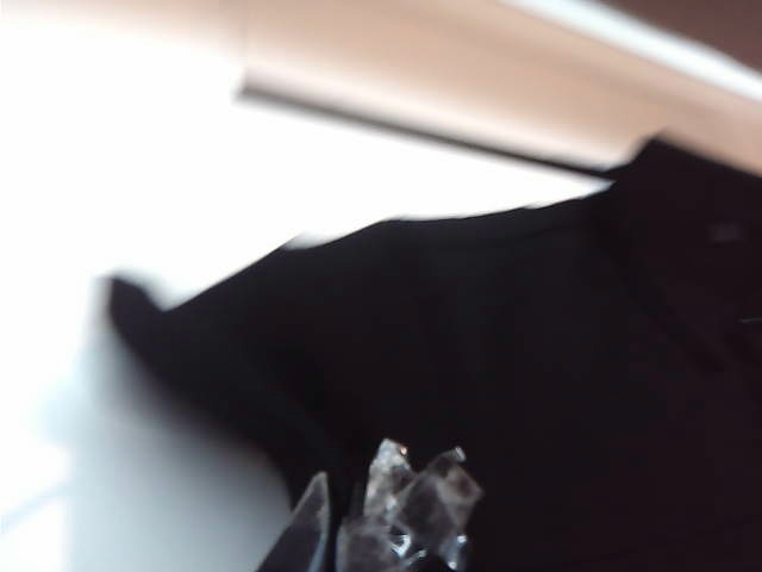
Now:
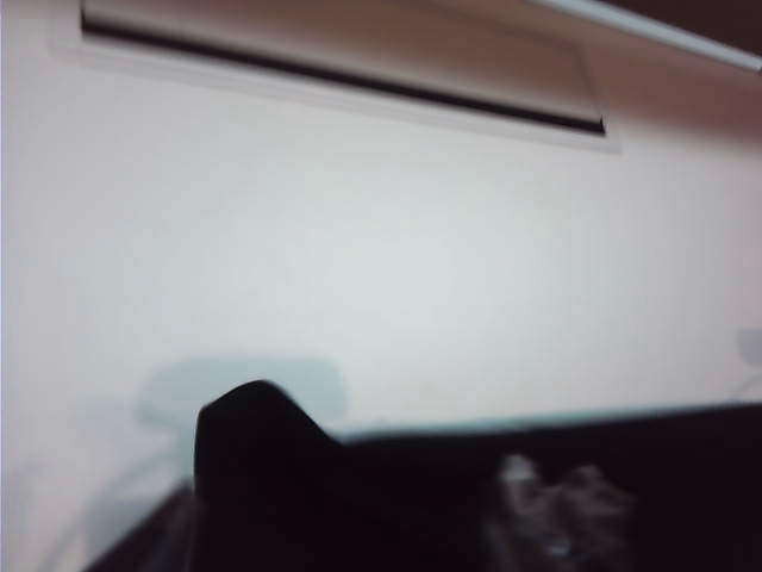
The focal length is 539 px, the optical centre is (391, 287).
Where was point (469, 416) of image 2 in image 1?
out of view
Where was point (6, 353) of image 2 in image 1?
out of view
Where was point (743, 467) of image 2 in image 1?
out of view
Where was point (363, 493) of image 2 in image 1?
out of view
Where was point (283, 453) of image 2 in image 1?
out of view
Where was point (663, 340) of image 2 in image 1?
out of view
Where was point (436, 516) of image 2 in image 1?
out of view
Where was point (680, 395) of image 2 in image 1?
out of view
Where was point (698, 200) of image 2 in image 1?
out of view
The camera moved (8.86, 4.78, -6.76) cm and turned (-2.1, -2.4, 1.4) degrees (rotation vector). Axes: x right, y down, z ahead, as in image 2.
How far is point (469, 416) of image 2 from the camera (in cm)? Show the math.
Same point in image 1: out of view, so can't triangulate
Depth by eye ≈ 28.8 cm
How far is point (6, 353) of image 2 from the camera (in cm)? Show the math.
Same point in image 1: out of view, so can't triangulate
Depth by eye ≈ 21.6 cm
